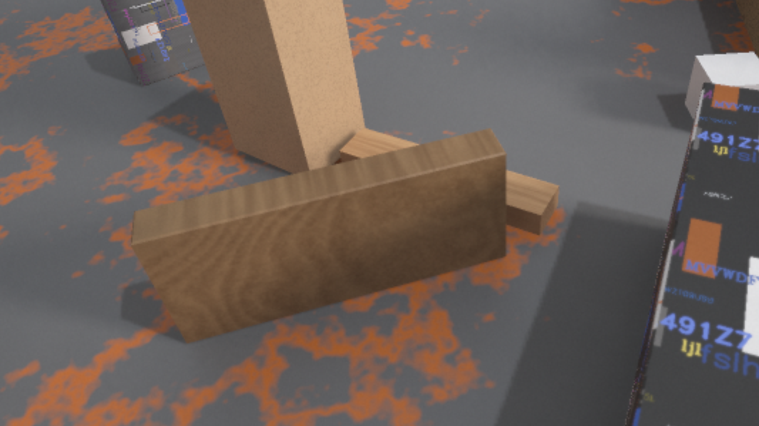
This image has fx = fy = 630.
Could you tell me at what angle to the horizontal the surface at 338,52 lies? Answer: Approx. 90 deg
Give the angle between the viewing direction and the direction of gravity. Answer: Approx. 47 deg
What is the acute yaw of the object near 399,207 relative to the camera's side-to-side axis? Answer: Approx. 13 deg
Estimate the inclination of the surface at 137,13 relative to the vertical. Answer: Approx. 0 deg
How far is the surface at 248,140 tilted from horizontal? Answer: Approx. 90 deg
